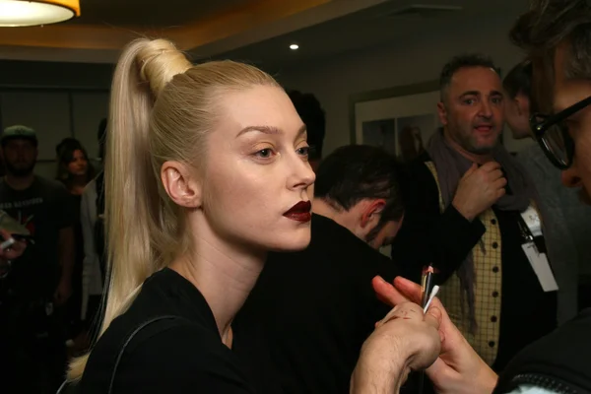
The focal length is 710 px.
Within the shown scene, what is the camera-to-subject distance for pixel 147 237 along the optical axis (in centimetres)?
121

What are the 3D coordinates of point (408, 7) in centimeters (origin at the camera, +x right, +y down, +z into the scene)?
(61, -102, 383)

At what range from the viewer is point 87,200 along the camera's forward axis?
3955 mm

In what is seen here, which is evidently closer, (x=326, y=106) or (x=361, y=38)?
(x=361, y=38)

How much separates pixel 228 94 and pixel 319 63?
4.96 m

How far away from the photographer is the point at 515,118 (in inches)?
107

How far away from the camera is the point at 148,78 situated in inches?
48.3

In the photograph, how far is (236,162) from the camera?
1065mm

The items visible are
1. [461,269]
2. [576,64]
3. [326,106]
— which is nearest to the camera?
[576,64]

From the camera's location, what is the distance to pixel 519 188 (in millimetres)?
2322

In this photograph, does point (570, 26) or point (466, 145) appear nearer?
point (570, 26)

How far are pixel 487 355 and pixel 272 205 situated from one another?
1385 mm

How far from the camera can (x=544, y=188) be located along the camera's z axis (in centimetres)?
247

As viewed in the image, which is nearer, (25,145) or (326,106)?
(25,145)

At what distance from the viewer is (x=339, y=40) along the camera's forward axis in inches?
197

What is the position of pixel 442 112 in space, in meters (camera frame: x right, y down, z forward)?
(0.51, -0.29, 2.47)

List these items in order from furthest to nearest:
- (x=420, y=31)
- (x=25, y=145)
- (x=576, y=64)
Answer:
(x=420, y=31) → (x=25, y=145) → (x=576, y=64)

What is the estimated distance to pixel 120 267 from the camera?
3.98ft

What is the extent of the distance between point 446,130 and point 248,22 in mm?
3471

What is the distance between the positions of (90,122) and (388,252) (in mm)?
4327

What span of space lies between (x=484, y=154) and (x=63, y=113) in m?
5.79

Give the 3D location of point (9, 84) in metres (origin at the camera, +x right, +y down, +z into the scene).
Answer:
(-2.78, -1.10, 6.89)

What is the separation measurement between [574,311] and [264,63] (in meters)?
4.16
